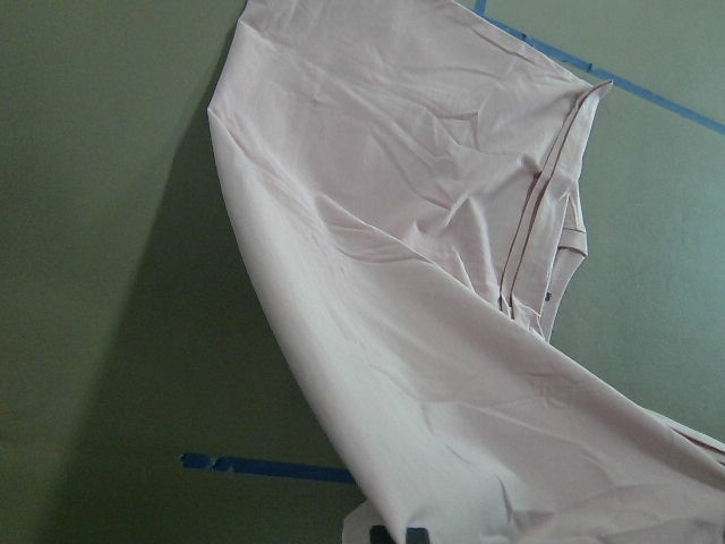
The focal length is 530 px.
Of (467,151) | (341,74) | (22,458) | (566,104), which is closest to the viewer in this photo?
(22,458)

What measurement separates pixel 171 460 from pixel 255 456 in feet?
0.185

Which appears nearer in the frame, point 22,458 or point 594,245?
point 22,458

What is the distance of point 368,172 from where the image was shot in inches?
16.37

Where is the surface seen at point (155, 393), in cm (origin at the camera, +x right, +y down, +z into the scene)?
(-13.9, 8.0, 35.4)

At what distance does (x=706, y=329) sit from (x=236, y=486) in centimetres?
49.0

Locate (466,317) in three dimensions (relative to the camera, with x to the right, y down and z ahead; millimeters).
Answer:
(75, 31, 386)

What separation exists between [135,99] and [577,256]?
392mm

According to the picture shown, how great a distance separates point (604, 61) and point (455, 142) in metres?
0.198

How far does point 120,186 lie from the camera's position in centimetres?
35.4

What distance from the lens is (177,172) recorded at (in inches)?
14.47

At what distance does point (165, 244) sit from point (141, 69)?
122 millimetres

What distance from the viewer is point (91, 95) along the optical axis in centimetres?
35.1

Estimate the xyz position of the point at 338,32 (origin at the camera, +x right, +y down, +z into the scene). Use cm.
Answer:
(-2.0, -19.1, 41.5)

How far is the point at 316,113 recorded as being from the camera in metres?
0.405

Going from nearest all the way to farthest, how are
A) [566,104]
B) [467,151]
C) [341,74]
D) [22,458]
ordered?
1. [22,458]
2. [341,74]
3. [467,151]
4. [566,104]

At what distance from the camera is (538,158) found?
1.570 ft

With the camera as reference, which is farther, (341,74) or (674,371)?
(674,371)

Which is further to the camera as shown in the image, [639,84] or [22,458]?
[639,84]

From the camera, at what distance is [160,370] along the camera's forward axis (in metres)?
0.356

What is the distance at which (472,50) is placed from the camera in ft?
1.508

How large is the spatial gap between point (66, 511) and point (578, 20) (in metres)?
0.584

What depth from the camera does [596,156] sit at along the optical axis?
506 millimetres
